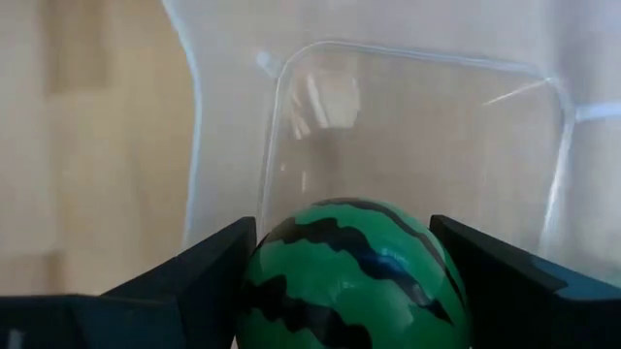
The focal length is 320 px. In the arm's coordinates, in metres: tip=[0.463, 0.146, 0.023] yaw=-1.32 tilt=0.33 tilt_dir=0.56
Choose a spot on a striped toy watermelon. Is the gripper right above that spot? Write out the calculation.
Striped toy watermelon: at (354, 286)
Spot straight below the gripper: (346, 230)
Gap right in the picture ~ 0.002 m
Gap up in the picture ~ -0.003 m
Picture right, in the arm's axes = (cos(yaw), sin(yaw)) = (cos(-1.32), sin(-1.32)) = (0.248, -0.969)
Picture up, in the arm's axes = (-sin(yaw), cos(yaw)) = (0.969, 0.248)
Move = gap right * picture right + gap up * picture up = 0.002 * (0.248, -0.969) + (-0.003) * (0.969, 0.248) = (-0.002, -0.003) m
Goal = tip + move = (0.463, 0.146) + (-0.002, -0.003) = (0.461, 0.143) m
Length of the move = sqrt((-0.002)**2 + (-0.003)**2) = 0.004 m
Lined up (within 0.02 m)? 0.004 < 0.02, so yes
